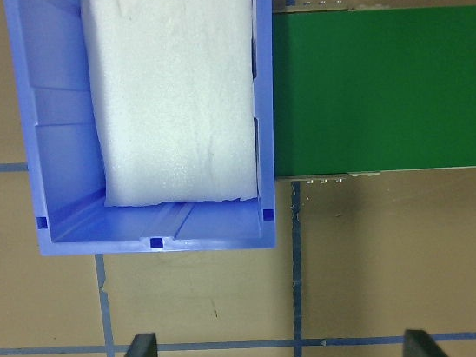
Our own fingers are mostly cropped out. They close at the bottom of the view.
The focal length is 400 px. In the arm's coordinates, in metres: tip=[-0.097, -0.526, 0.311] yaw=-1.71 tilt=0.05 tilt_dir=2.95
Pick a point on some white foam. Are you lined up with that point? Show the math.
White foam: at (168, 48)
Where the gripper would land: (262, 230)
Gap right in the image ≈ -0.088 m
Gap up in the image ≈ 0.167 m
Image right, in the arm's axes = (cos(yaw), sin(yaw)) = (cos(-1.71), sin(-1.71)) = (-0.139, -0.990)
Image up, in the arm's axes = (-sin(yaw), cos(yaw)) = (0.990, -0.139)
Move = gap right × image right + gap up × image up = -0.088 × (-0.139, -0.990) + 0.167 × (0.990, -0.139) = (0.178, 0.064) m
Target = tip + move = (-0.097, -0.526) + (0.178, 0.064) = (0.081, -0.462) m
Length of the move = √(0.178² + 0.064²) = 0.189 m
Lined up (within 0.02 m)? 0.189 ≥ 0.02, so no
